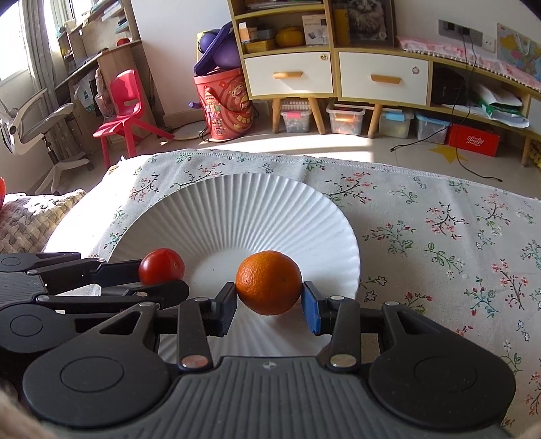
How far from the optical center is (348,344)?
0.063 meters

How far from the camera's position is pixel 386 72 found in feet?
2.455

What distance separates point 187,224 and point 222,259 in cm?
5.2

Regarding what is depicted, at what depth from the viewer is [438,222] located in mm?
228

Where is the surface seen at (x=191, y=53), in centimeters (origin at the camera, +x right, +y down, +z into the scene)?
(-45.2, -102.2, 115.2)

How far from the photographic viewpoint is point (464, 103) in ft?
2.359

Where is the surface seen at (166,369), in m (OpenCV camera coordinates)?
(-0.024, 0.034, 0.050)

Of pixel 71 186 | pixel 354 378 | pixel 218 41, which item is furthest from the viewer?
pixel 71 186

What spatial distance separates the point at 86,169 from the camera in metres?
1.407

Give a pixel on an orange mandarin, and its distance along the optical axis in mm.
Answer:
(269, 281), 129 mm

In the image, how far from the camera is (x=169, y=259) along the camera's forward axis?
0.173 m

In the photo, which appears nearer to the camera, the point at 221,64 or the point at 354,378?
the point at 354,378

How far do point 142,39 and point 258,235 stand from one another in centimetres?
170.7

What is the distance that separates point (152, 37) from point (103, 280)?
5.446ft

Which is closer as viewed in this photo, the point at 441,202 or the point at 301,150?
the point at 441,202

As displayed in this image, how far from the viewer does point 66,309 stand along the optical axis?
0.092 metres

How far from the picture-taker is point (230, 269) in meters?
0.219

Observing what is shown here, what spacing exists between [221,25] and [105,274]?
139.1 centimetres
